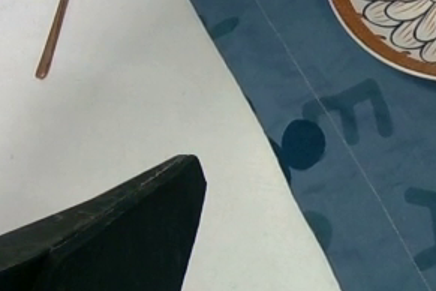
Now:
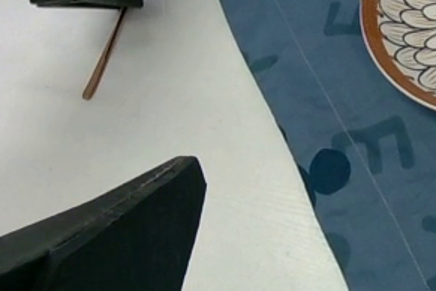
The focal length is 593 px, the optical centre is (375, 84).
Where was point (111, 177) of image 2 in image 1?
[75, 162]
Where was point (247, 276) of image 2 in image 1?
[226, 261]
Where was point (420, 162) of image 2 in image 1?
[399, 129]
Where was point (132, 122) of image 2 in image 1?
[91, 100]
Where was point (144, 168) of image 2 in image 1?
[108, 151]
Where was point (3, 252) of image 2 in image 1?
on the gripper
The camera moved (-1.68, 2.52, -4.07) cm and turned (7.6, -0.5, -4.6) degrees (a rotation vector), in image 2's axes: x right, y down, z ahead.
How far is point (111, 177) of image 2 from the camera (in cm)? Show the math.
Match in image 1: (75, 162)
Lens distortion: small
Without the rotation = (75, 162) rotated by (-7.6, 0.5, 4.6) degrees = (66, 218)
Parallax in x = 66 - 111 = -45 px
Pixels from centre = 66 - 375 = -309 px
Depth = (focal length × move right - pixels from centre × move ahead) / parallax = (593 × (-1.68) - (-309) × (-4.07)) / (-45) = (-996.24 - 1257.63) / (-45) = -2253.87 / (-45) = 50.1 cm
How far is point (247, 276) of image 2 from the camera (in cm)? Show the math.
Match in image 1: (226, 261)
Lens distortion: small
Without the rotation = (226, 261) rotated by (-7.6, 0.5, 4.6) degrees = (207, 337)
Parallax in y = 337 - 276 = 61 px
Pixels from centre = 337 - 84 = 253 px
Depth = (focal length × move down - pixels from centre × move ahead) / parallax = (593 × 2.52 - 253 × (-4.07)) / 61 = (1494.36 - (-1029.71)) / 61 = 2524.07 / 61 = 41.4 cm
